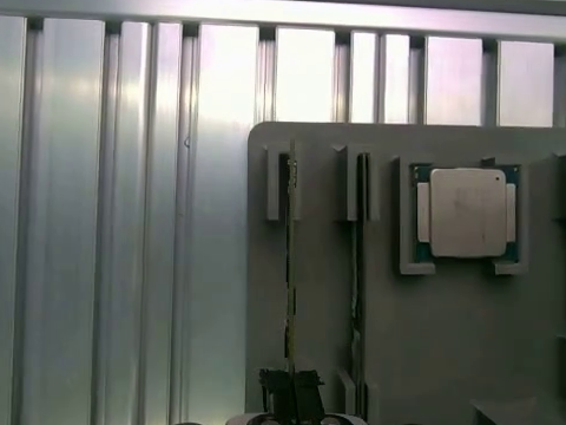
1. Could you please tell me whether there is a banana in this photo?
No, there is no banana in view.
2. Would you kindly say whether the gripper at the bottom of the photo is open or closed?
The gripper appears to be closed, with its dark fingertips together around the end of a thin board.
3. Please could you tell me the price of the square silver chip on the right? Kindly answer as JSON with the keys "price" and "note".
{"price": null, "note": "I'm sorry, but the price can't be told from the photo."}
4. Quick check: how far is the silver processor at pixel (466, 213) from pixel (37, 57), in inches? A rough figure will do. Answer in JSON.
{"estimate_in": 9}
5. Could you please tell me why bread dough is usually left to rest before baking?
It is left to rest so that the yeast can produce gas and make the dough rise.
